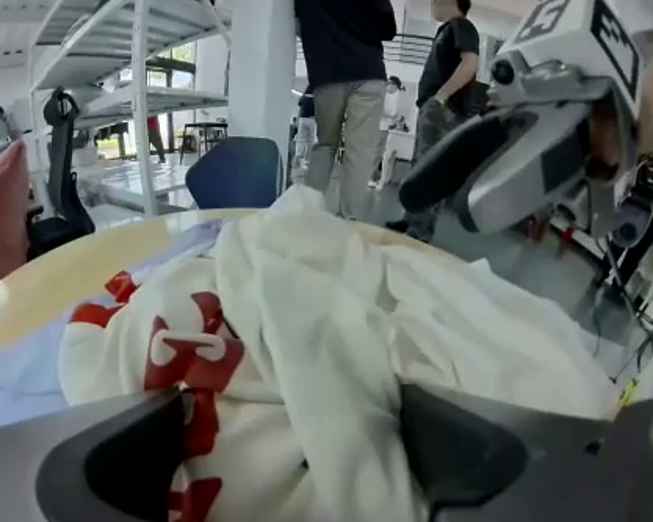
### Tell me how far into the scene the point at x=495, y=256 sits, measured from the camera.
approximately 1.63 m

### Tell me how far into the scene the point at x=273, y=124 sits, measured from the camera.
approximately 1.03 m

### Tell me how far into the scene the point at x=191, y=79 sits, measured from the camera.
approximately 5.33 m

